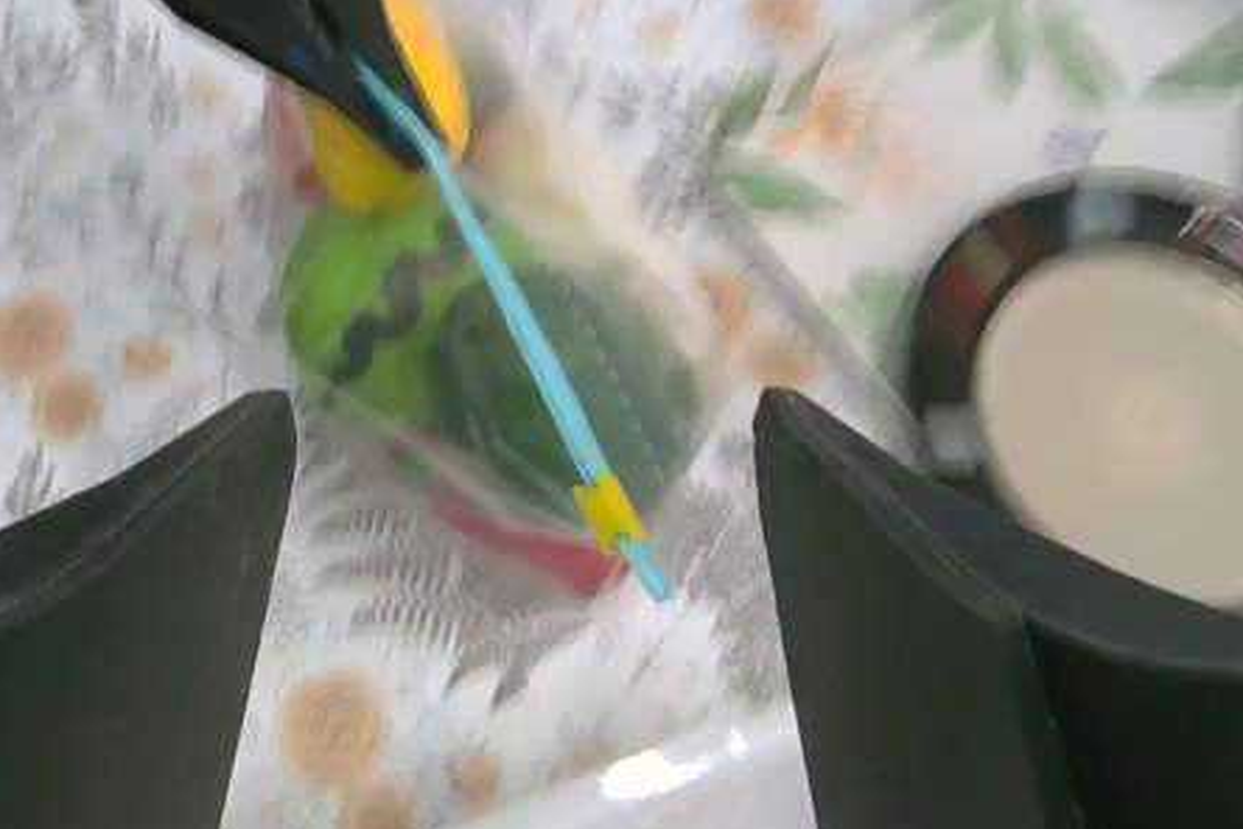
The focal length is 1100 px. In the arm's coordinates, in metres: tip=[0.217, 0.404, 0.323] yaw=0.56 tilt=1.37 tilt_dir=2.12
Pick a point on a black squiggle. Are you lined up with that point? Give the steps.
Black squiggle: at (426, 264)
Where the gripper would land if lowered straight down: (497, 706)
Error right in the image ≈ -0.022 m
Error up in the image ≈ 0.088 m
Image right, in the arm's axes = (cos(yaw), sin(yaw)) = (cos(0.56), sin(0.56)) = (0.847, 0.531)
Image up, in the arm's axes = (-sin(yaw), cos(yaw)) = (-0.531, 0.847)
Move = error right × image right + error up × image up = -0.022 × (0.847, 0.531) + 0.088 × (-0.531, 0.847) = (-0.065, 0.063) m
New position = tip + move = (0.217, 0.404) + (-0.065, 0.063) = (0.152, 0.467) m
Distance to move = √((-0.065)² + 0.063²) = 0.091 m
Lined up (within 0.02 m)? 0.091 ≥ 0.02, so no
